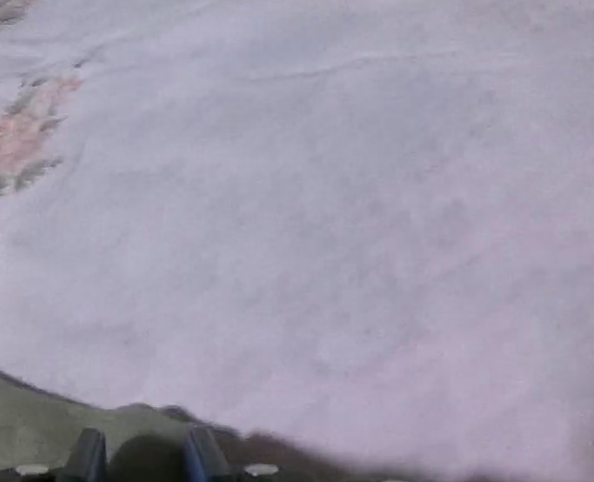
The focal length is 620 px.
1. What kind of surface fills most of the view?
It's a pale, slightly wrinkled cloth with a lavender tint.
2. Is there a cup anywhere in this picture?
No, there isn't.
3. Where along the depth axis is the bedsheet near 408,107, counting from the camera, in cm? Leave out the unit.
24.7
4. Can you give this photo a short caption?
Gripper above pale fabric
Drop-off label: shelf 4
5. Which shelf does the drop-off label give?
The label gives shelf 4.
